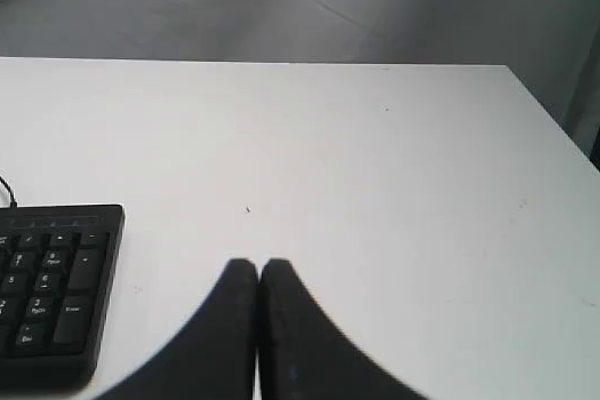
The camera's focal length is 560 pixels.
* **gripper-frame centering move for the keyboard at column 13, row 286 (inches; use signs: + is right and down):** -5, 4
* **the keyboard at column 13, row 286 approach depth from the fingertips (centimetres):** 18
